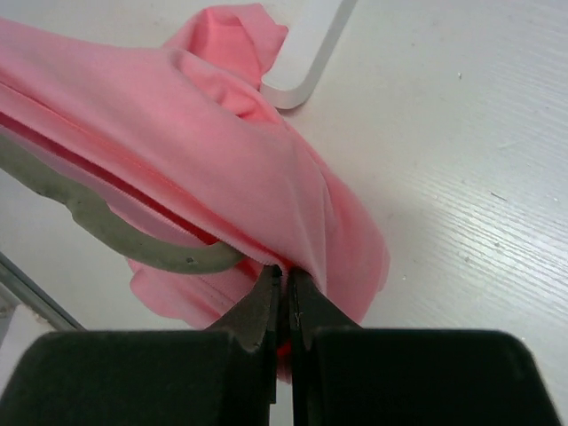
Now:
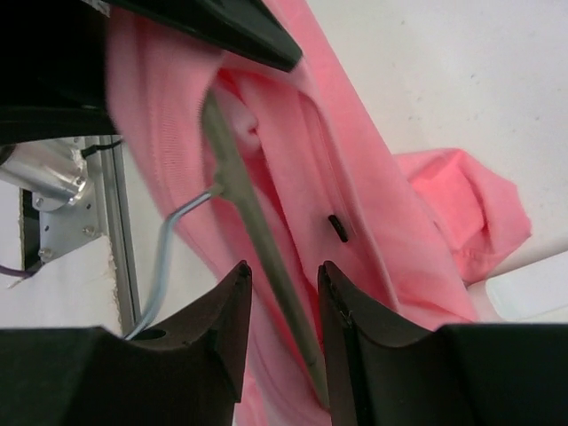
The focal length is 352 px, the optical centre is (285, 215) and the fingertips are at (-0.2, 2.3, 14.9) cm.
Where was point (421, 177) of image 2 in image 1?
[198, 49]
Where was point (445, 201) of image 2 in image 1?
[224, 55]
